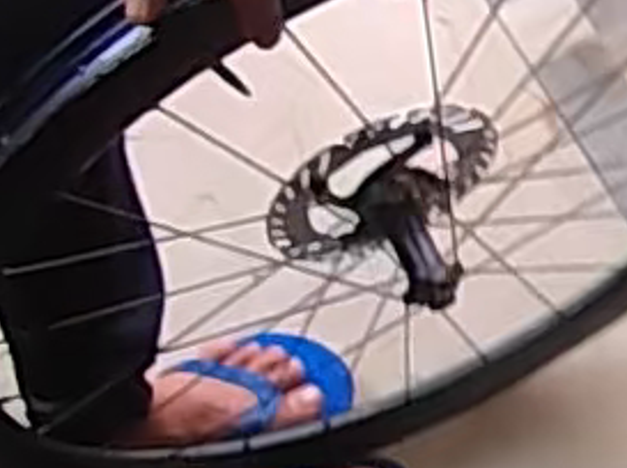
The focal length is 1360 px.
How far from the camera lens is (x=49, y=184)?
2.066 ft

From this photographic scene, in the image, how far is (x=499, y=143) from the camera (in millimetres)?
865

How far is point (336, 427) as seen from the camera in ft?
3.469

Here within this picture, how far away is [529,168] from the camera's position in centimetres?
87.3

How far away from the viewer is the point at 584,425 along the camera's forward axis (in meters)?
1.109

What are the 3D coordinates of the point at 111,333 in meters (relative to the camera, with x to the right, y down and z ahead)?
(-0.134, 0.067, 0.910)

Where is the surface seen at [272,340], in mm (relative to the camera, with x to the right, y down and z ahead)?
(-33, 86, 1087)

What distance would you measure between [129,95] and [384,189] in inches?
10.42

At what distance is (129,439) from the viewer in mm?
969

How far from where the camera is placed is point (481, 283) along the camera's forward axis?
1069 mm

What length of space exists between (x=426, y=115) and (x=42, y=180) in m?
0.258

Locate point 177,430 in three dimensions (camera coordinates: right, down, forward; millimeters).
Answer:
(-100, 145, 1005)

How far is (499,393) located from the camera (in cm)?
111.6

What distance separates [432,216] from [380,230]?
40mm

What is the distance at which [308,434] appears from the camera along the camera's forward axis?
1041 millimetres
